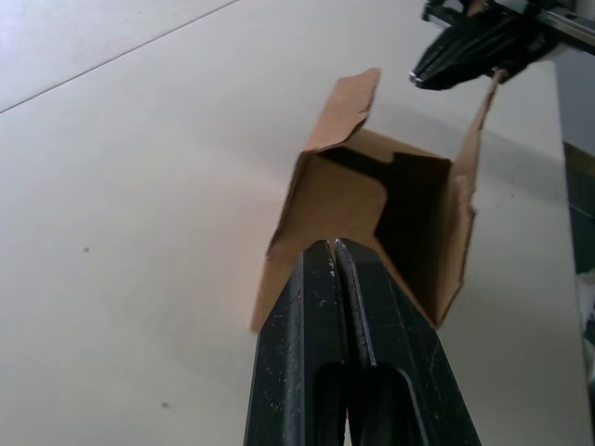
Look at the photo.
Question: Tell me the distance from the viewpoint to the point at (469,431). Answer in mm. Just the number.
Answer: 52

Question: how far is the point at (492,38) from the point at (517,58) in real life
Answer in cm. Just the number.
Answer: 2.3

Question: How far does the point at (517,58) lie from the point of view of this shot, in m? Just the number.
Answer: 0.209

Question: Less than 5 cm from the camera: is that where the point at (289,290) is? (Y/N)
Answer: N

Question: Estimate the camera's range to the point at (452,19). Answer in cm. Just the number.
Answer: 22.1

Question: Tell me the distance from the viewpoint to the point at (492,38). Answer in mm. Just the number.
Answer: 200

